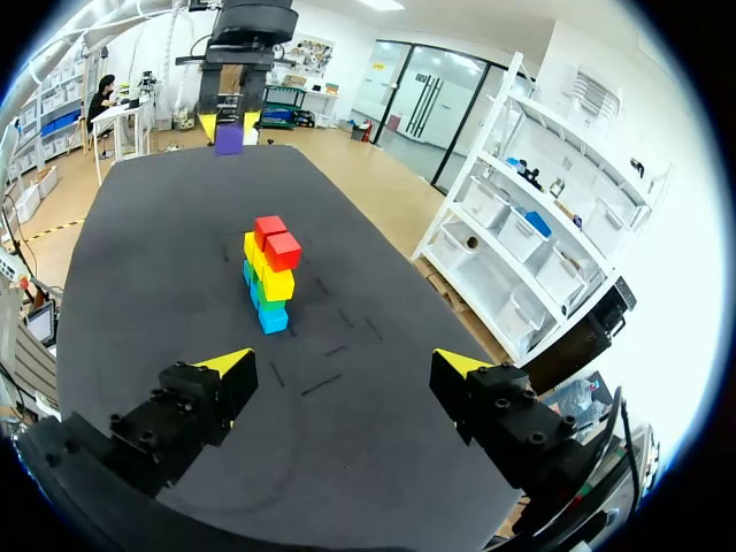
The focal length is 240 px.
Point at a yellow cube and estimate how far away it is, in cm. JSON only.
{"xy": [277, 282], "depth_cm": 26.3}
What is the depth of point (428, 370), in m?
0.336
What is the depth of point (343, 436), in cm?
23.4
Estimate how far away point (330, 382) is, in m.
0.281
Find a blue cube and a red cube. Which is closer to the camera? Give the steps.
Blue cube: pixel (274, 321), depth ≈ 29.0 cm
Red cube: pixel (282, 247), depth ≈ 25.4 cm
Comparison: 25.4 < 29.0
Closer: red cube
